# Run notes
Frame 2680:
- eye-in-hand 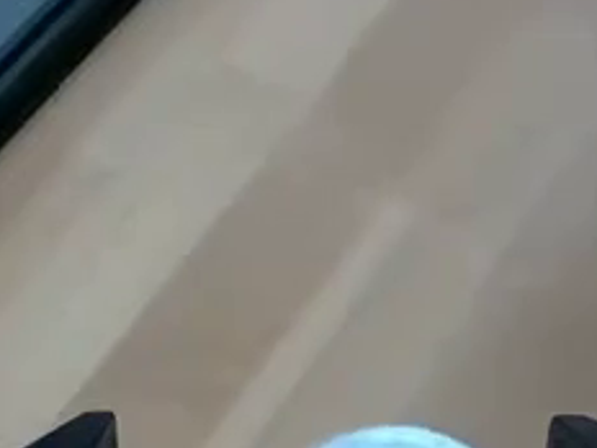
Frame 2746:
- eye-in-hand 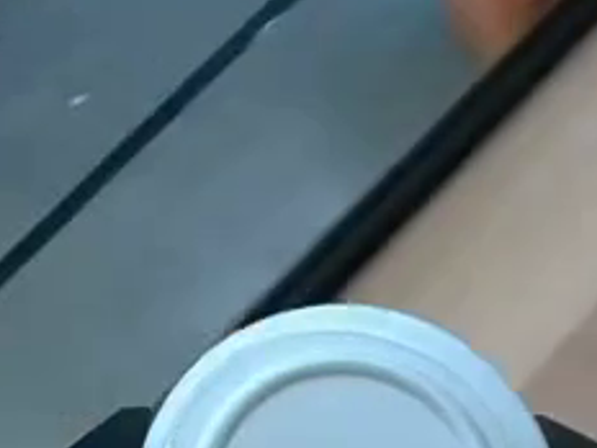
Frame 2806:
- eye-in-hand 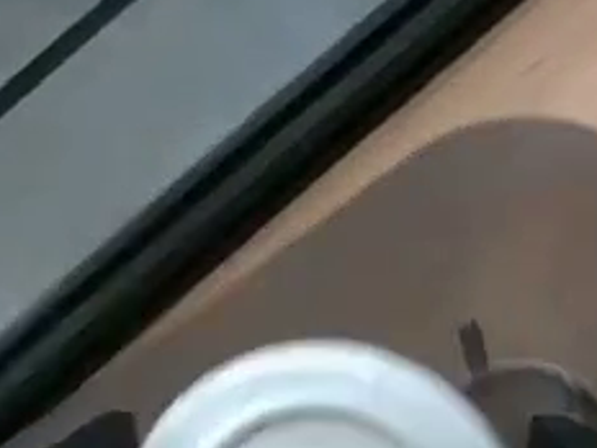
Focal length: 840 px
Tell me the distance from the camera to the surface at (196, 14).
1677 millimeters
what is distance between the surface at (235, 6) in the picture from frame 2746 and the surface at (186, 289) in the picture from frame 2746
887 millimeters
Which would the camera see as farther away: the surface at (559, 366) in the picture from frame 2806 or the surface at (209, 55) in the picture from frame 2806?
the surface at (209, 55) in the picture from frame 2806
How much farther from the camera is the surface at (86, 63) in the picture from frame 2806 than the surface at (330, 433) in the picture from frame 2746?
1609 millimeters
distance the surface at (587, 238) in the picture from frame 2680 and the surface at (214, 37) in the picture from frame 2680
171 millimeters
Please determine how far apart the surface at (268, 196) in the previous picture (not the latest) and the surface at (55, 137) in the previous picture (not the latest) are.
689 millimeters
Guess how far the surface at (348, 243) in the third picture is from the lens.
246 millimeters
